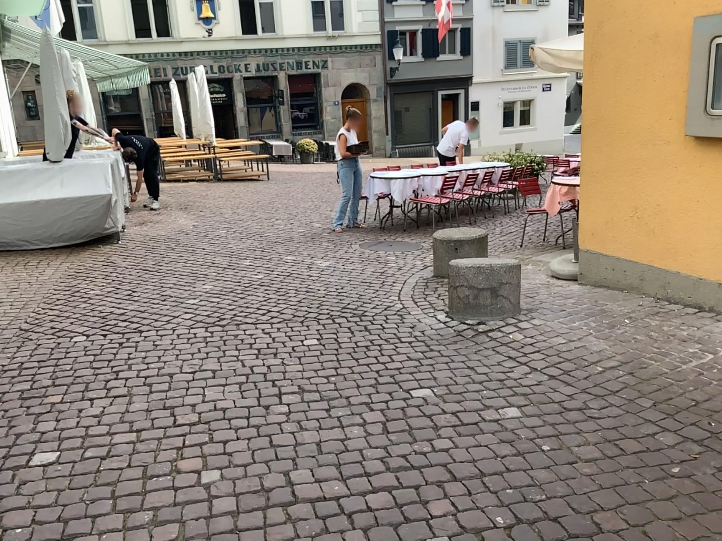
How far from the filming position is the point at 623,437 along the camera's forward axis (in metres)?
2.84

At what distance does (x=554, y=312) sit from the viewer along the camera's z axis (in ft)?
14.9

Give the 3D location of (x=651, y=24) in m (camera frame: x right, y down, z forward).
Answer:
(1.87, -1.58, 4.36)

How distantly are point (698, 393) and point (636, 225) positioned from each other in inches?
70.4

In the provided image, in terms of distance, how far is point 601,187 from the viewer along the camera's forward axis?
499 cm

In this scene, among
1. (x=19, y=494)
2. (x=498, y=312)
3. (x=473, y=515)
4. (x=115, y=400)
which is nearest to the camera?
(x=473, y=515)

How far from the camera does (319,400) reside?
3317 millimetres

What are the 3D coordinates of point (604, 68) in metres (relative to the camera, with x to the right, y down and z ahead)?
(1.70, -1.41, 4.72)

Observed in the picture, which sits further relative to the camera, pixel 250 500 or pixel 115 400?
pixel 115 400

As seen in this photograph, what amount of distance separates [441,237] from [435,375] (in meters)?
1.54

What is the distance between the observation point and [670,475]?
2.56 m

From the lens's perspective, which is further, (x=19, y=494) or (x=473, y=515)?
(x=19, y=494)

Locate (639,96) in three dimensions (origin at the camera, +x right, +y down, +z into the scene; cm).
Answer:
(186, -116, 453)

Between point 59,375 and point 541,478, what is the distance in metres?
2.67

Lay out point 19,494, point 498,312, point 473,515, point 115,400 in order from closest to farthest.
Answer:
point 473,515 < point 19,494 < point 115,400 < point 498,312

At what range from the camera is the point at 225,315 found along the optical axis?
4746 mm

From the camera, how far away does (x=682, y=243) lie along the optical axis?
440cm

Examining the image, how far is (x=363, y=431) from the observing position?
2968 mm

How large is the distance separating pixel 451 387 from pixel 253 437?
1065 mm

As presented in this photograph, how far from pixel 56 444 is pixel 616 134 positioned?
404 centimetres

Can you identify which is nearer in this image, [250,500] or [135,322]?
[250,500]

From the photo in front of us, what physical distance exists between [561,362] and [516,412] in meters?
0.73

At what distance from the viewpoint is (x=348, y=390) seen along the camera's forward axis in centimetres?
343
